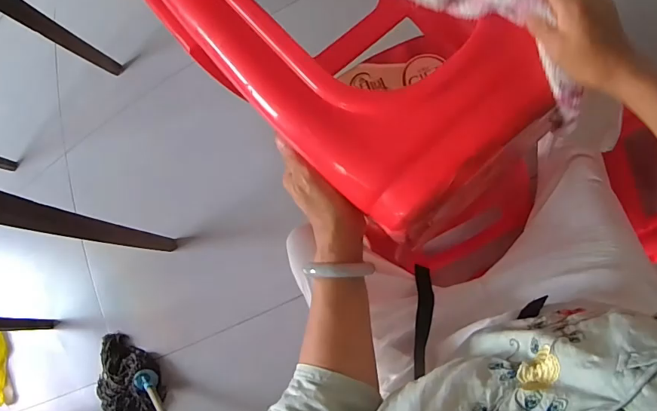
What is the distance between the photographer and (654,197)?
765mm

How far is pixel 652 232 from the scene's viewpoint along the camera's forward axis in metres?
0.77

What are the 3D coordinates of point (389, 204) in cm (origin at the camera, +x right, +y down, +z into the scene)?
(5.2, -0.1, 40.0)

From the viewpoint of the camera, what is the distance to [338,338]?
42.6 cm

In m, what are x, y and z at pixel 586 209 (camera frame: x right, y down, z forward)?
(0.386, 0.013, 0.629)

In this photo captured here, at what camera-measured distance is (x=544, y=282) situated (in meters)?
0.57

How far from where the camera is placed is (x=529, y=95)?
1.150 feet

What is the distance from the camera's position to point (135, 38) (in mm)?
1506

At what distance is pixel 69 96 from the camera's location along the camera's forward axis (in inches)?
61.62

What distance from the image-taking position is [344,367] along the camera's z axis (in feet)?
1.39

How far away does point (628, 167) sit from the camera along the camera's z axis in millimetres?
780
